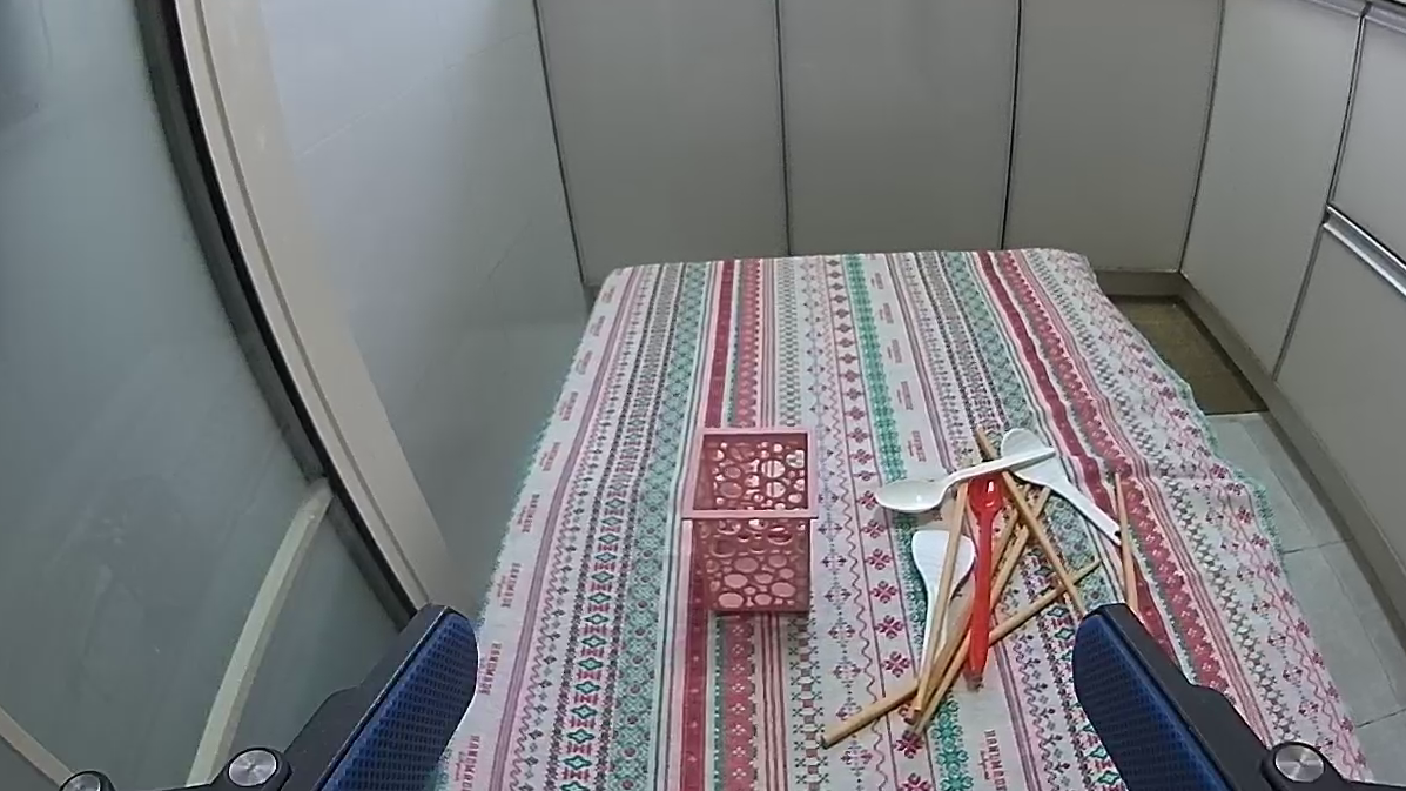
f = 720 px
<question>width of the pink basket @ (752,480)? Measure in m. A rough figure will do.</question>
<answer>0.07 m</answer>
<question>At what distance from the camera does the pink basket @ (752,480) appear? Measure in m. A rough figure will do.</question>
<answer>0.49 m</answer>
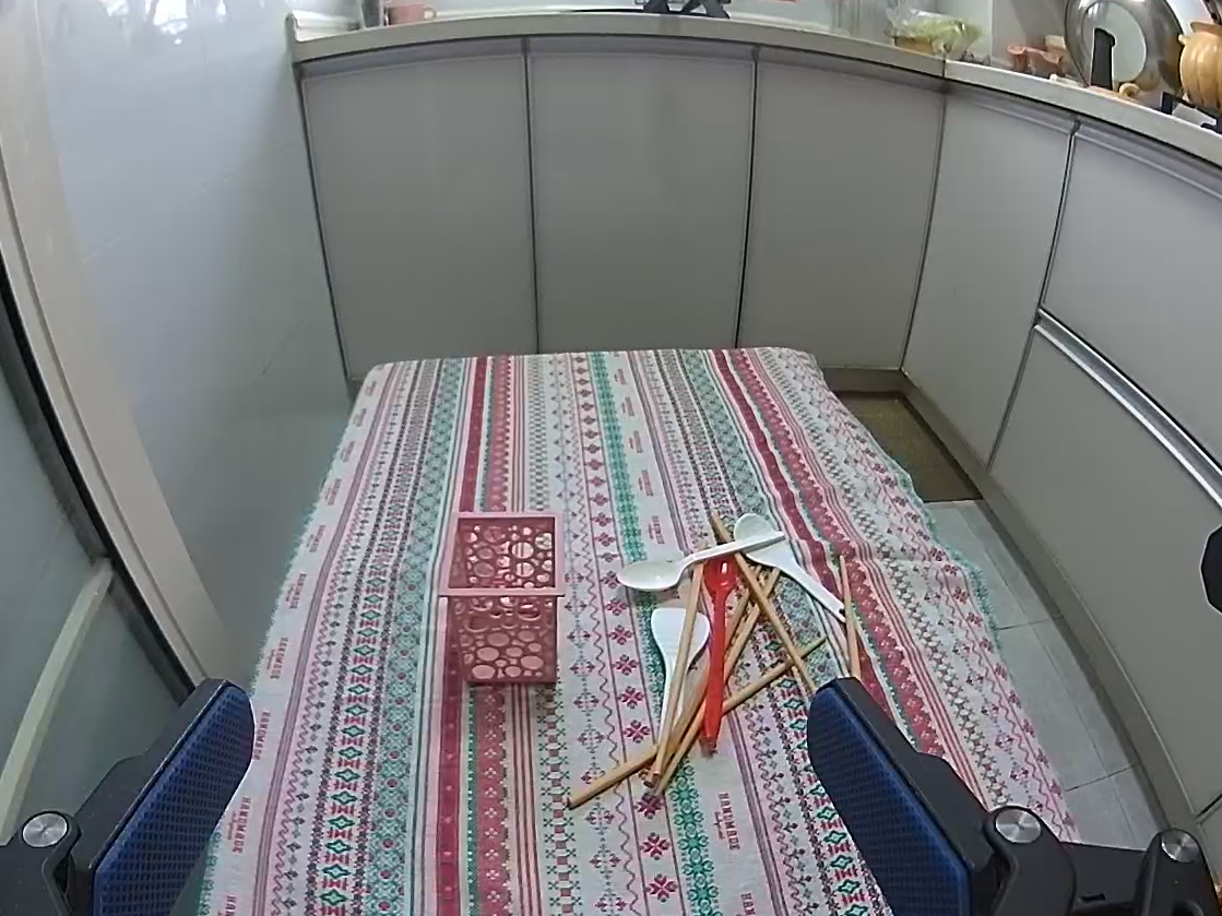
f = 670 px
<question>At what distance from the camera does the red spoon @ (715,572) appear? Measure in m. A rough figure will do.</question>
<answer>0.55 m</answer>
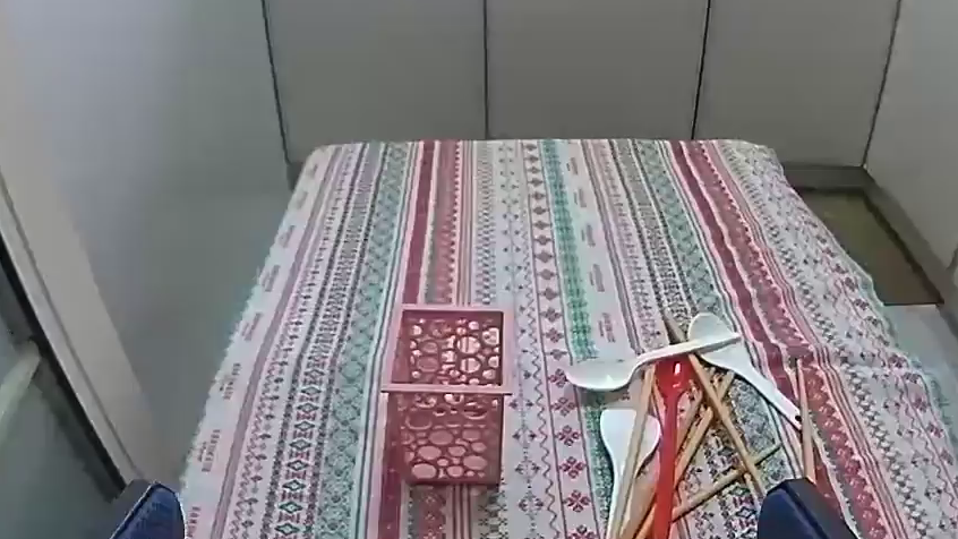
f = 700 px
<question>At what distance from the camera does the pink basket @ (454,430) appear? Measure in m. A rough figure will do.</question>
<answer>0.43 m</answer>
